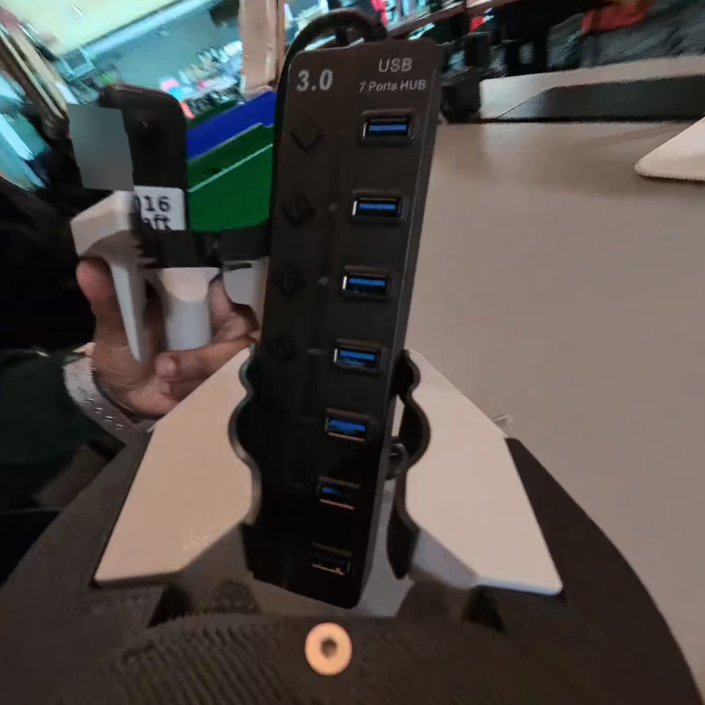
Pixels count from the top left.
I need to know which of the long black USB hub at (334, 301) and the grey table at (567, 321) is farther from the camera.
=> The grey table
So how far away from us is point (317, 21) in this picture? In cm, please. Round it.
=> 14 cm
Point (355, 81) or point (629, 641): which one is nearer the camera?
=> Point (629, 641)
